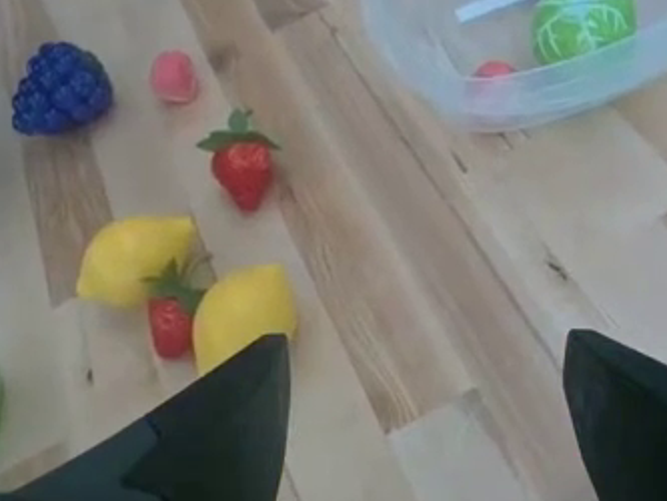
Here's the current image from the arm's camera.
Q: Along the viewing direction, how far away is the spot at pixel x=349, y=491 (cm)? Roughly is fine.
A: 27
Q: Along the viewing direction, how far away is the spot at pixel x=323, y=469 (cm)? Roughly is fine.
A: 28
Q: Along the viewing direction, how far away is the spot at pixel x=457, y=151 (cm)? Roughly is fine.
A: 34
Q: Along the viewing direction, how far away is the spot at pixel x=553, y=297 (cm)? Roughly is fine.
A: 29
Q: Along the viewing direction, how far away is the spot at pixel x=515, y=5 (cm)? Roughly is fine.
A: 37
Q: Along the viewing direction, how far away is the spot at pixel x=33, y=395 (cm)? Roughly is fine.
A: 34
